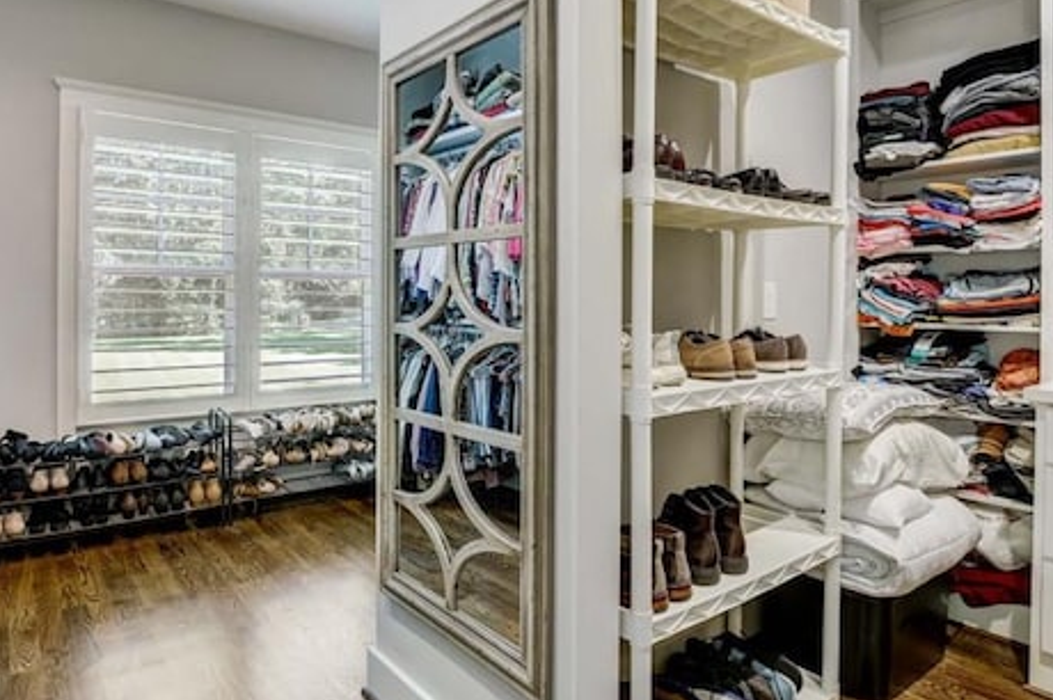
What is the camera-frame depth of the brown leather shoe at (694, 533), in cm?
166.0
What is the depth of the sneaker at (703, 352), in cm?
167.0
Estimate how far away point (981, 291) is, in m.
2.434
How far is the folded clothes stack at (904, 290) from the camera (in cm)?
263.3
